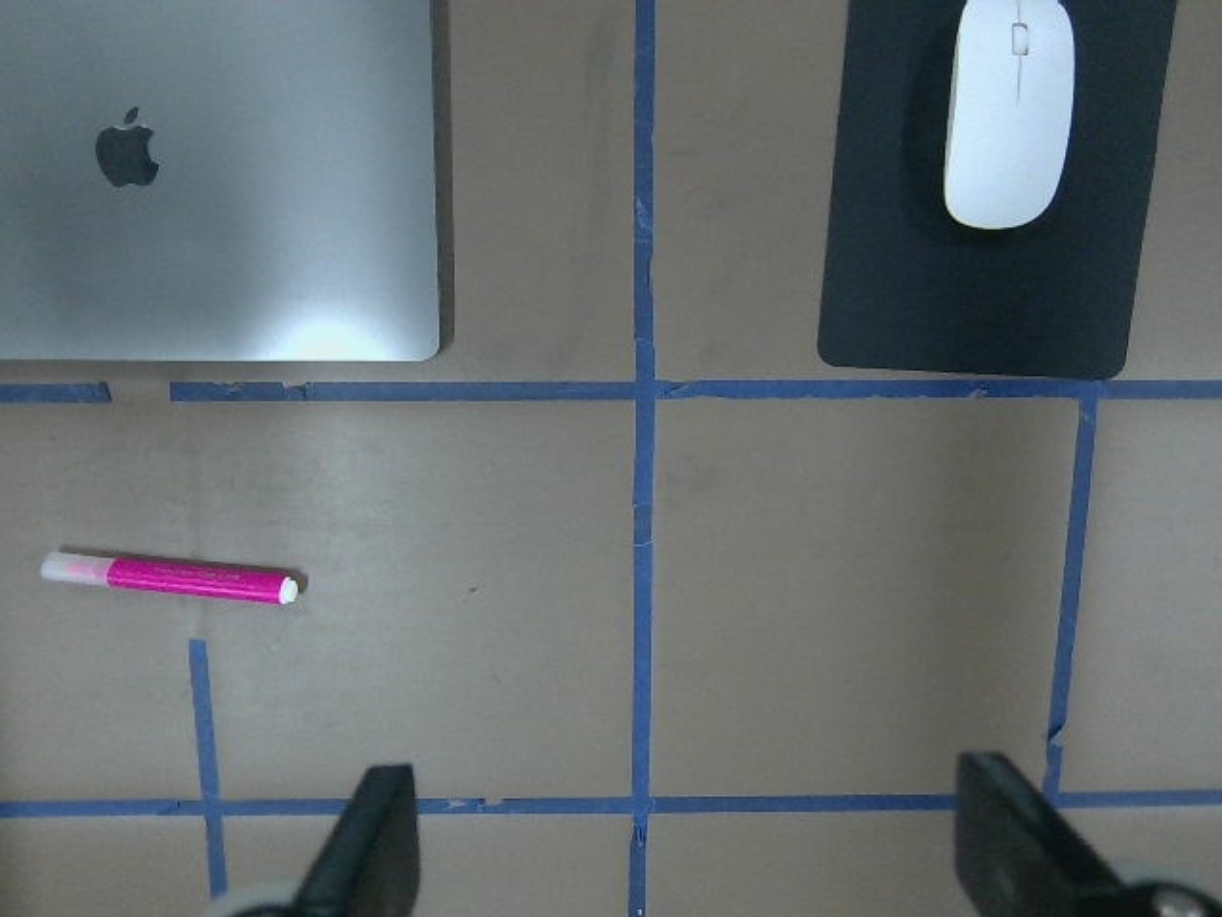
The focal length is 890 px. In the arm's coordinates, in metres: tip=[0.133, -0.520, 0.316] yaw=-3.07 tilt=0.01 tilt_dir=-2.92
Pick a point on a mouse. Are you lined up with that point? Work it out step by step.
Mouse: pixel (1012, 107)
Spot straight below the gripper: (631, 500)
Error right in the image ≈ 0.186 m
Error up in the image ≈ 0.192 m
Image right, in the arm's axes = (cos(yaw), sin(yaw)) = (cos(-3.07), sin(-3.07)) = (-0.997, -0.072)
Image up, in the arm's axes = (-sin(yaw), cos(yaw)) = (0.072, -0.997)
Move = error right * image right + error up * image up = 0.186 * (-0.997, -0.072) + 0.192 * (0.072, -0.997) = (-0.172, -0.205) m
New position = tip + move = (0.133, -0.520) + (-0.172, -0.205) = (-0.039, -0.725) m
Distance to move = sqrt((-0.172)^2 + (-0.205)^2) = 0.268 m
Lined up (within 0.02 m)? 0.268 >= 0.02, so no
